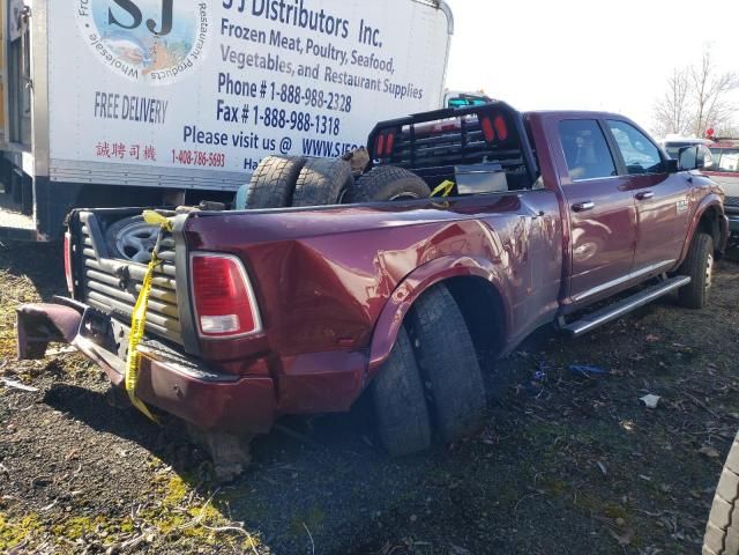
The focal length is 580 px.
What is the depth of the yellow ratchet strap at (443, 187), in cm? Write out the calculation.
Edge pixels: (431, 197), (452, 180)
Actual size ≈ 17.3 cm
Apparent size = sqrt((452 - 431)^2 + (197 - 180)^2) = 27 px
Depth = focal length * actual size / apparent size = 580 * 17.3 / 27 = 371.6 cm
